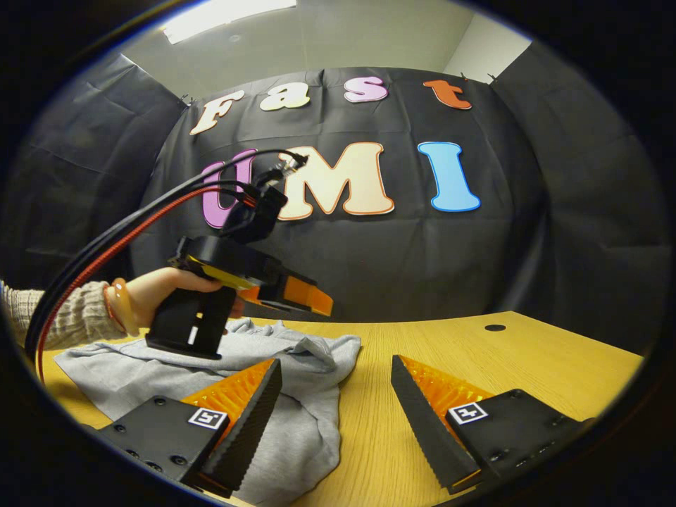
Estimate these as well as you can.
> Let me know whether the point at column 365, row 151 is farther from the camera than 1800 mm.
no
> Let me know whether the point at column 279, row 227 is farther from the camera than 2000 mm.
no
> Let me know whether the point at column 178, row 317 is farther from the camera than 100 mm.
yes
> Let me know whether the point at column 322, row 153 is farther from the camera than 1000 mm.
no
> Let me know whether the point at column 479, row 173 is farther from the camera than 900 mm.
no
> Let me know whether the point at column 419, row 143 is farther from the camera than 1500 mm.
no
